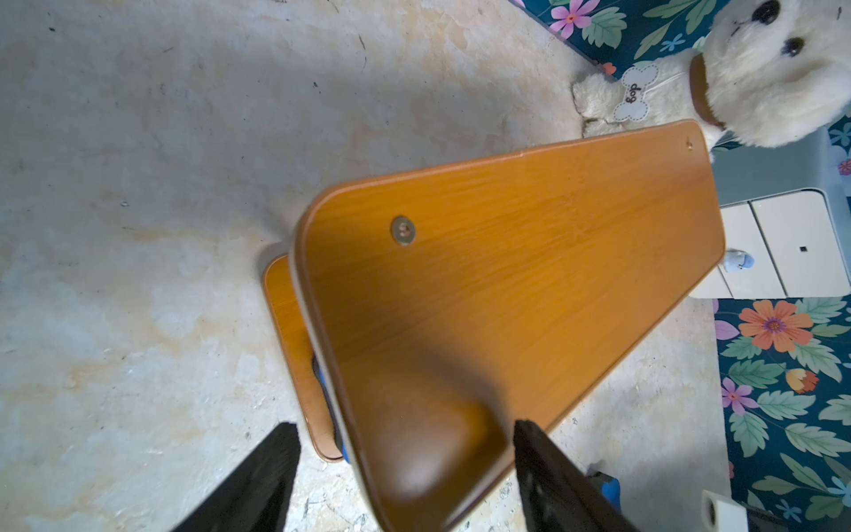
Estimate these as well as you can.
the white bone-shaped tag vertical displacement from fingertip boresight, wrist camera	up by 0.09 meters
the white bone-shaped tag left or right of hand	right
